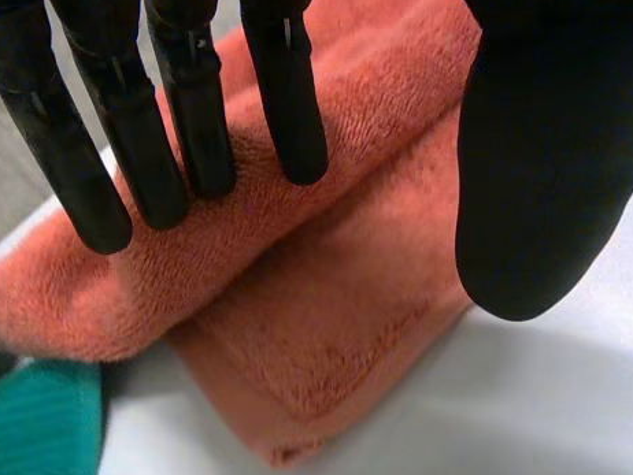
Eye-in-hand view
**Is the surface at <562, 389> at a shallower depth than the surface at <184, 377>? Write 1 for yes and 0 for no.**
1

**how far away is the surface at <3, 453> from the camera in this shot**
16.1 centimetres

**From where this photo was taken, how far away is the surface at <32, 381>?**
18.3 centimetres

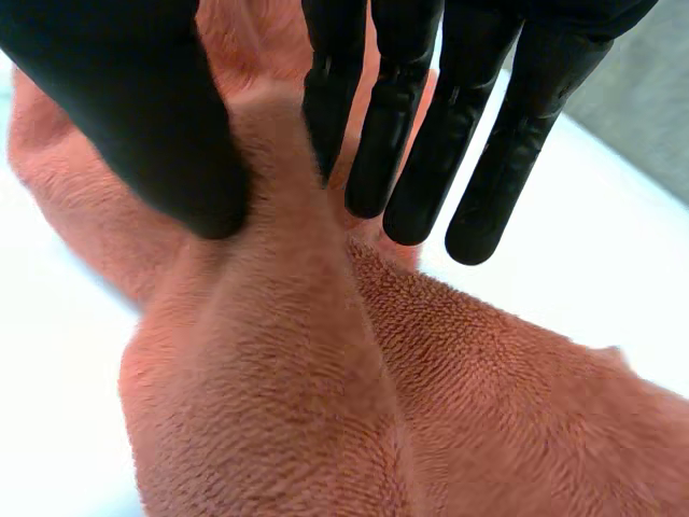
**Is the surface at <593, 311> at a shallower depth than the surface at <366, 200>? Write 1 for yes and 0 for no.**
0

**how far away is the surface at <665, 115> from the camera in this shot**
54.0 centimetres

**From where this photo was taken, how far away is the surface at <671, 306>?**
35.6 centimetres

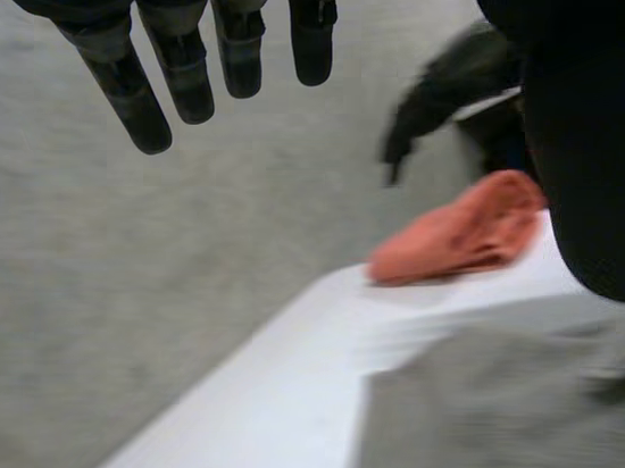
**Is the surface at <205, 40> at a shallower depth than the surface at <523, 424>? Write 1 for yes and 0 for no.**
0

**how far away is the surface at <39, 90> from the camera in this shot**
66.3 centimetres

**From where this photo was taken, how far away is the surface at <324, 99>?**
115.8 centimetres

